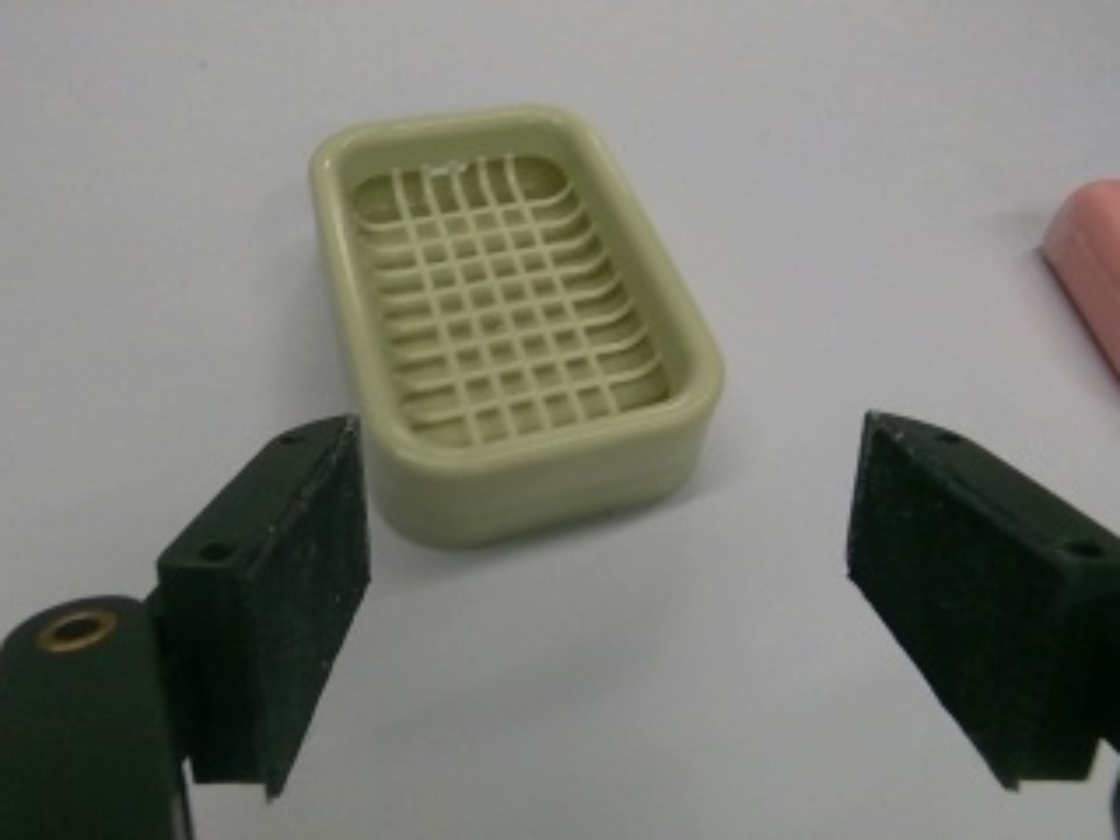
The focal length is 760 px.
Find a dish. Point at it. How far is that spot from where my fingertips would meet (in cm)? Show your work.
Where the fingertips would meet: pixel (597, 470), depth ~ 11.4 cm
Dish: pixel (512, 316), depth ~ 20.6 cm
Forward = object depth - fingertip depth = 20.6 - 11.4 = 9.2 cm
Right of the fingertips ~ -1.5 cm
Down from the fingertips ~ -3.6 cm
Total distance = sqrt(forward**2 + right**2 + down**2) = sqrt(9.2**2 + (-1.5)**2 + (-3.6)**2) = 10.0 cm
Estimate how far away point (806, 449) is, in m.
0.205
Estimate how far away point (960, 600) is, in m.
0.081
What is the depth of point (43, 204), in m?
0.237
